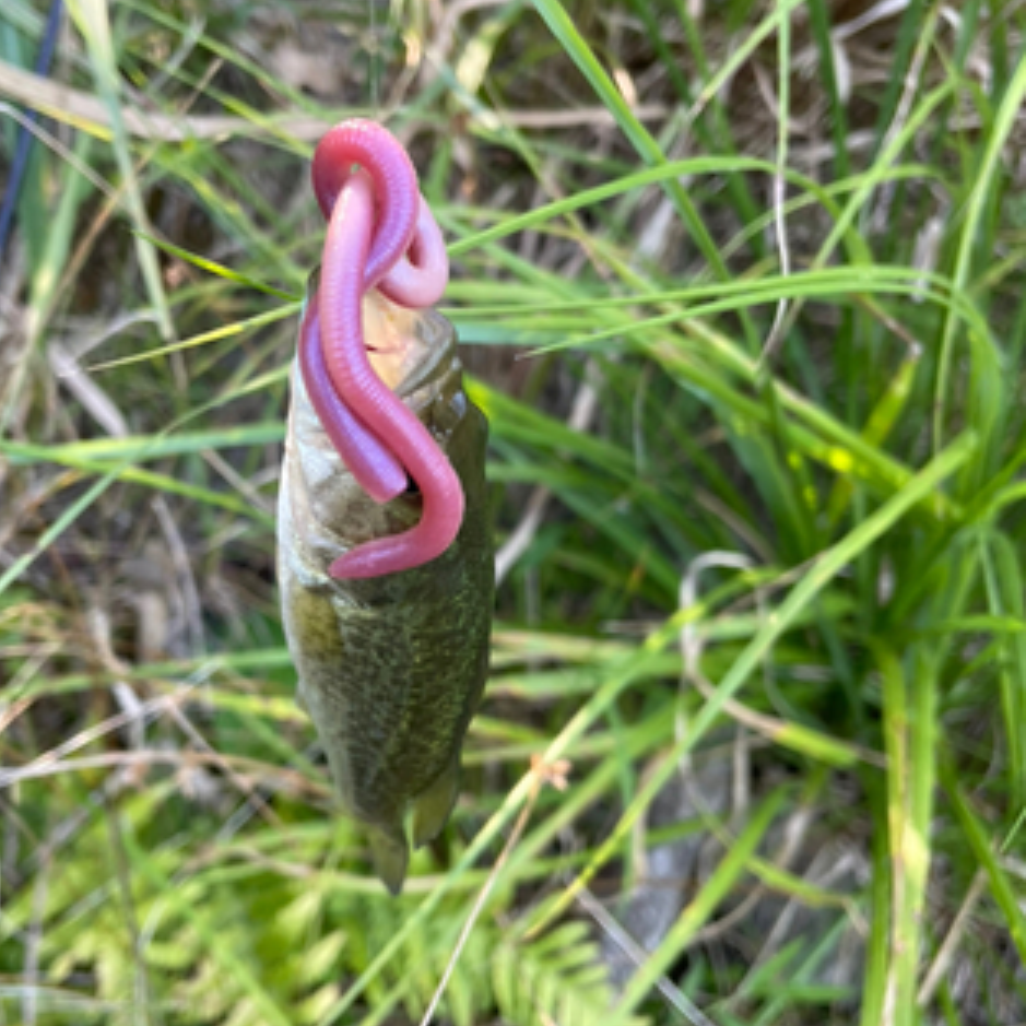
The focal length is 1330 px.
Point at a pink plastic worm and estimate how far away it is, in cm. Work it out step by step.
Pixel: (339, 352)
Opposite edges: (355, 119), (394, 572)
Size in pixels = sqrt((394 - 355)^2 + (572 - 119)^2) = 455 px
Real size ≈ 8.0 cm
Distance from the camera = focal length * real size / size in pixels = 1330 * 8.0 / 455 = 23.4 cm
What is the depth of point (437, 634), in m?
0.302
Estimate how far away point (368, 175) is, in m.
0.237
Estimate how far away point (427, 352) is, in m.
0.271
